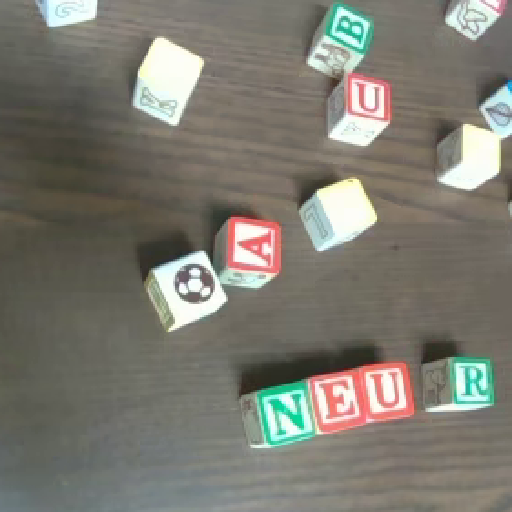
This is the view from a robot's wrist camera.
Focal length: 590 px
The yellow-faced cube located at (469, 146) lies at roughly 38.4 cm from the camera.
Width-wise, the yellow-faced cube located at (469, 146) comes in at 4.0 cm.
